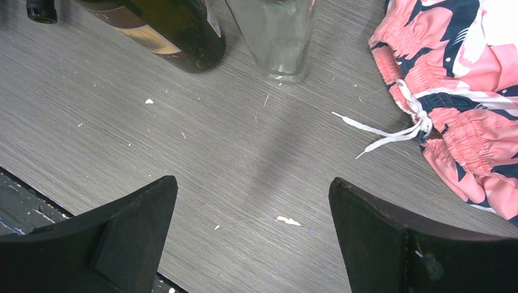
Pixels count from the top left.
Q: my fingertips and the wine bottle near (173,25), less than 8 inches apart?
A: Yes
Q: Can you tell me the distance from the gripper's fingers to the scuffed black strip near (29,210)? Use a full sentence.
A: The scuffed black strip near (29,210) is located 15.6 inches from the end effector's fingertips.
